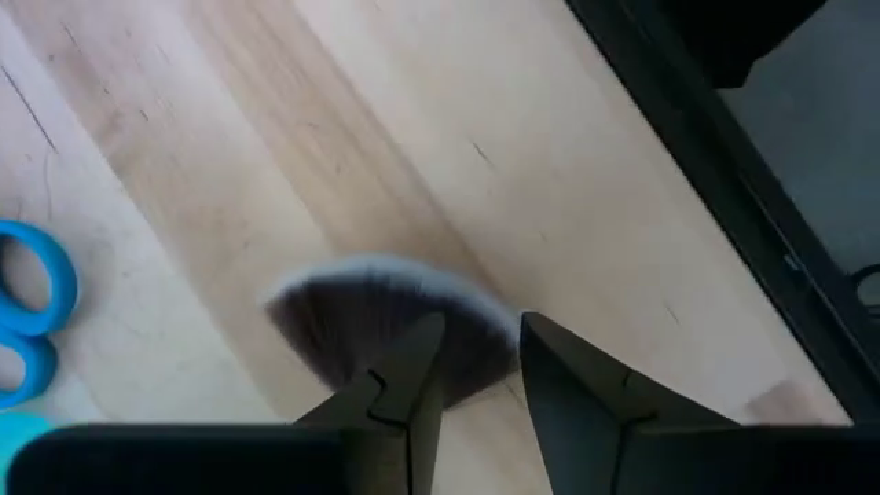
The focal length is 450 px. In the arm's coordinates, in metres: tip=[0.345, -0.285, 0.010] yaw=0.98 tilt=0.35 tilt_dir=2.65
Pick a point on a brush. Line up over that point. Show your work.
Brush: at (392, 323)
Spot straight below the gripper: (482, 319)
Error right in the picture ≈ -0.026 m
Error up in the picture ≈ -0.001 m
Picture right, in the arm's axes = (cos(yaw), sin(yaw)) = (cos(0.98), sin(0.98)) = (0.557, 0.830)
Picture up, in the arm's axes = (-sin(yaw), cos(yaw)) = (-0.830, 0.557)
Move = error right × picture right + error up × picture up = -0.026 × (0.557, 0.830) + (-0.001) × (-0.830, 0.557) = (-0.014, -0.022) m
New position = tip + move = (0.345, -0.285) + (-0.014, -0.022) = (0.331, -0.307) m
Distance to move = √((-0.014)² + (-0.022)²) = 0.026 m
Lined up to begin with (within 0.02 m)? 0.026 ≥ 0.02, so no
